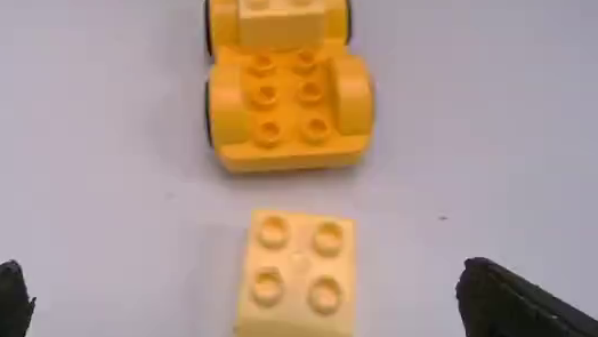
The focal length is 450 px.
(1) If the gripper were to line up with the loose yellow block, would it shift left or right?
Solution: Right
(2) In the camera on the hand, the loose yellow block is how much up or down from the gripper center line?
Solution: Down 0.026 meters
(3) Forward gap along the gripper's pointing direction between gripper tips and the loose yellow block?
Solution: 0.019 meters
